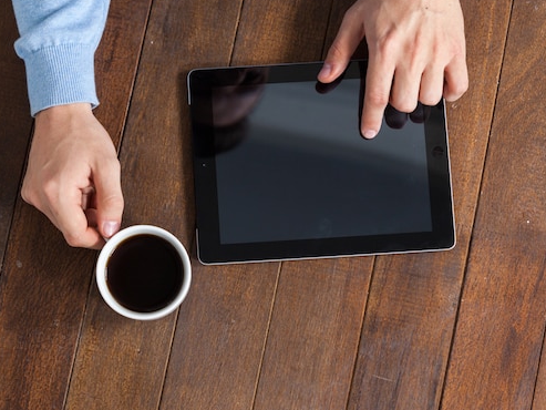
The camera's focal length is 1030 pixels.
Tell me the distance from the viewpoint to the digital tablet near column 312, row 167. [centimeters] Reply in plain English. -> In this image, the depth of the digital tablet near column 312, row 167 is roughly 95.0 cm.
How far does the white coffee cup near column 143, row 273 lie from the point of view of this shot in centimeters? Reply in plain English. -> From the lens, the white coffee cup near column 143, row 273 is about 92.3 cm away.
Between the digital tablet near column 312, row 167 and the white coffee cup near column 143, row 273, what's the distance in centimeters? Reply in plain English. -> The distance separating the digital tablet near column 312, row 167 and the white coffee cup near column 143, row 273 is roughly 18.2 cm.
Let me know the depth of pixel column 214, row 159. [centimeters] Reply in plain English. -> Relative to the camera, pixel column 214, row 159 sits at a depth of 95.6 cm.
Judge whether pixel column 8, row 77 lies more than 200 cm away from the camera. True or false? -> false
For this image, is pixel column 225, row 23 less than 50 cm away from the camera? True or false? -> false
